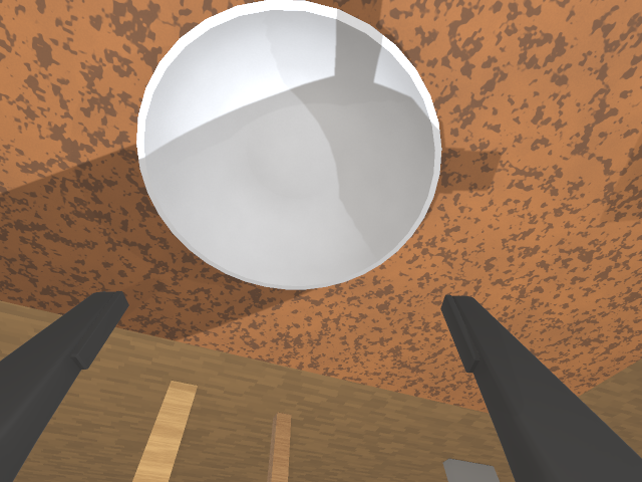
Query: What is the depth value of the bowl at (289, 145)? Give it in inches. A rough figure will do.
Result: 7 inches.
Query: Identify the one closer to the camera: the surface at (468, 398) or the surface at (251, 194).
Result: The surface at (251, 194).
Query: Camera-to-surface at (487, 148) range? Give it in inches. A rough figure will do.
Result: 7 inches.
